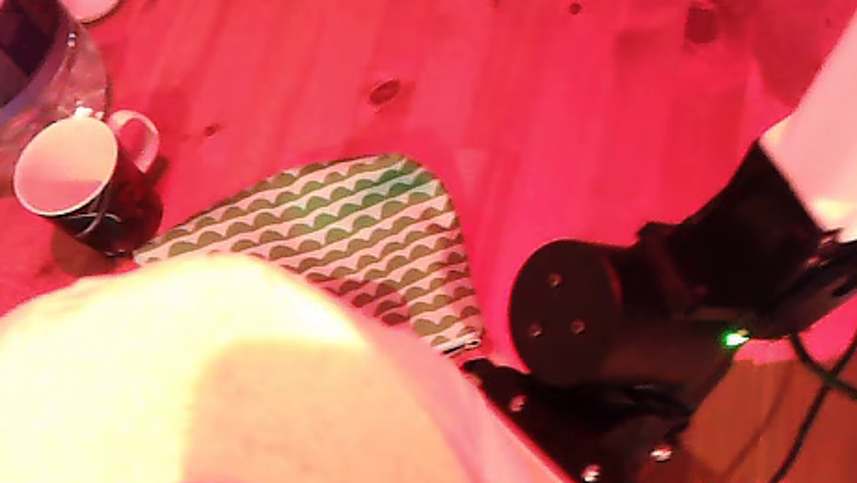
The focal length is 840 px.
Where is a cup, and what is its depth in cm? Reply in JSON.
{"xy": [77, 179], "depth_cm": 61.7}
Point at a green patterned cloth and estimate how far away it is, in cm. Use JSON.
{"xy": [366, 230], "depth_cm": 58.3}
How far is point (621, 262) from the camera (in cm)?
34.0
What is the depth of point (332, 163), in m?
0.583
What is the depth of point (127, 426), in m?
0.105
